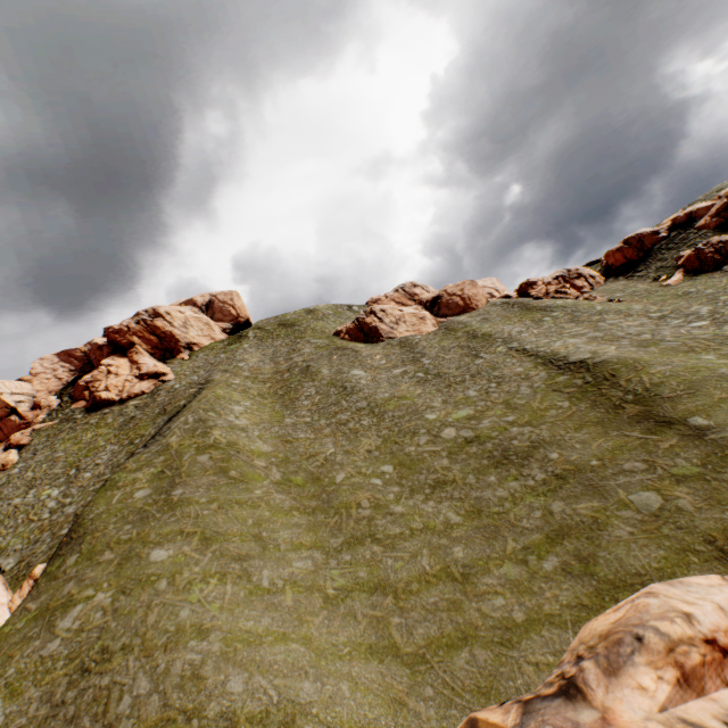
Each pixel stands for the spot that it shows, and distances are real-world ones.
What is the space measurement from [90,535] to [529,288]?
199ft

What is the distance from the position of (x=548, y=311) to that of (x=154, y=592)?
46.2m

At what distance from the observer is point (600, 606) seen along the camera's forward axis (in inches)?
541

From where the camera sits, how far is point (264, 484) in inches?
1024

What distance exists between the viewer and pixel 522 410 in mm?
27703

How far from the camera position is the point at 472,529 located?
63.2ft

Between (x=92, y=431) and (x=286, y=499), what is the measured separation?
39541 millimetres

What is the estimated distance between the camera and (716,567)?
528 inches

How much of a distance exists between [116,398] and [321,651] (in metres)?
55.3

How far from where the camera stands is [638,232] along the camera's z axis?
2216 inches

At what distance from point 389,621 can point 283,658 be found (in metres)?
4.56

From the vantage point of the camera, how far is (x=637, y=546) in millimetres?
15211

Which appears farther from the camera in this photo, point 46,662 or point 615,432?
point 615,432

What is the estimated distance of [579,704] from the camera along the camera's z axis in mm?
9617

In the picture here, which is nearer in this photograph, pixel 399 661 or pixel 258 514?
pixel 399 661

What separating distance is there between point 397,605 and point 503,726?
692 cm

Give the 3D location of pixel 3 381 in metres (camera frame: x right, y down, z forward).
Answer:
(-56.99, 2.79, 57.62)

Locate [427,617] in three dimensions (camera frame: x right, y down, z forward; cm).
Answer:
(265, 1061, 1526)

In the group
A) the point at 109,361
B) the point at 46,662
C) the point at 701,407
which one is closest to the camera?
the point at 46,662

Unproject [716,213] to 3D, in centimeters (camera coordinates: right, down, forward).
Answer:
(4606, -1972, 4762)

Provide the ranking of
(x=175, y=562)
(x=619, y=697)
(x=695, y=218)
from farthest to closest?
(x=695, y=218), (x=175, y=562), (x=619, y=697)

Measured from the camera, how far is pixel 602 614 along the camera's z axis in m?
13.0

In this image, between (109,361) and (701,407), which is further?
(109,361)
